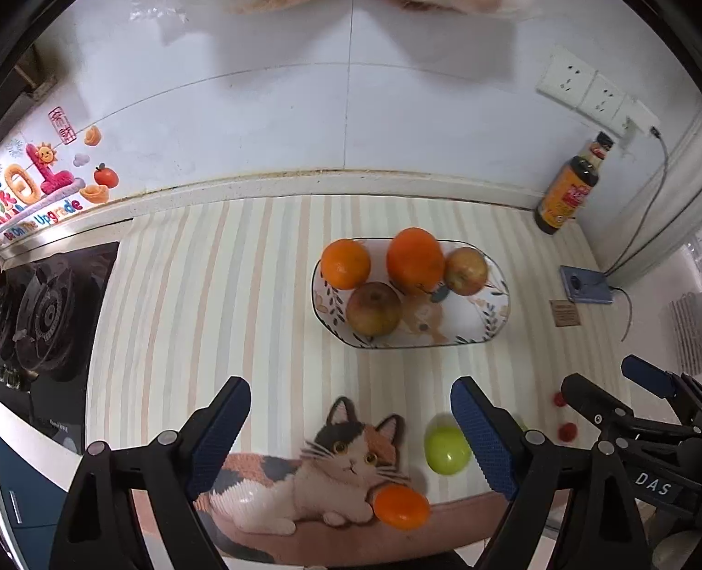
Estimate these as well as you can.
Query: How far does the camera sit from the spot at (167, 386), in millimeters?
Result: around 302 millimeters
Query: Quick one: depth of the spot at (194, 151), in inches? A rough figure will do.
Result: around 14 inches
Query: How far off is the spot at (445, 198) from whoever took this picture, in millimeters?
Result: around 475 millimeters
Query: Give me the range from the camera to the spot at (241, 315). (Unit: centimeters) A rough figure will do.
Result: around 36 centimeters
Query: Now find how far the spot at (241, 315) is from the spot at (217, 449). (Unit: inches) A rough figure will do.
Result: around 12 inches
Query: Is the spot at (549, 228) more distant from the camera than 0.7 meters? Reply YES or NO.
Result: NO
